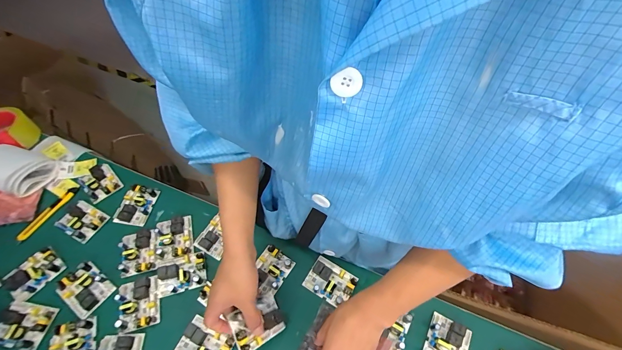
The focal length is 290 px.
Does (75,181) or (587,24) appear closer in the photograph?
(587,24)

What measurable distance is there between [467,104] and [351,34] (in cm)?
9.2

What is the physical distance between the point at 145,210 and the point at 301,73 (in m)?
0.49

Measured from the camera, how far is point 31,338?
0.47 metres

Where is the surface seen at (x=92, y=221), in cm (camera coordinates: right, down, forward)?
(-43.0, 9.1, 57.4)

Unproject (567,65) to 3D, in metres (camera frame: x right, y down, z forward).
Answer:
(0.136, -0.058, 0.154)

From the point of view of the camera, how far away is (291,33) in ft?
0.73

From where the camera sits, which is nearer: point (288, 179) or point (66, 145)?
point (288, 179)

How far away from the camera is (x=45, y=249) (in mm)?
541

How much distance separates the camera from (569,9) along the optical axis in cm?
13.8

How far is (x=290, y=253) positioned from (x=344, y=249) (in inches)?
4.83

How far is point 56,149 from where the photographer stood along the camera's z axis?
27.18 inches

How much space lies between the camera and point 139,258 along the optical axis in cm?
53.7

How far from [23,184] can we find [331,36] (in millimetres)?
739

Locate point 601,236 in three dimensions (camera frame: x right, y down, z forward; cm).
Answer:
(24.5, 5.2, 24.7)

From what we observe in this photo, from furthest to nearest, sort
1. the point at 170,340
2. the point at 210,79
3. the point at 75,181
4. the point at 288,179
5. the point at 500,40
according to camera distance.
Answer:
the point at 75,181 → the point at 170,340 → the point at 288,179 → the point at 210,79 → the point at 500,40

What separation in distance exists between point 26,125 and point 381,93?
885 millimetres

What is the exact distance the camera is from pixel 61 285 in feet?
1.66

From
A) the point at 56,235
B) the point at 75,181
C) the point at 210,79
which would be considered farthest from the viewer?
the point at 75,181

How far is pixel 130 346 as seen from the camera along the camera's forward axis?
45.9 centimetres

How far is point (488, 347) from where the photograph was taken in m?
0.47

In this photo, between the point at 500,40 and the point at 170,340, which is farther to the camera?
the point at 170,340

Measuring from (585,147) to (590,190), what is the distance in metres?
0.06
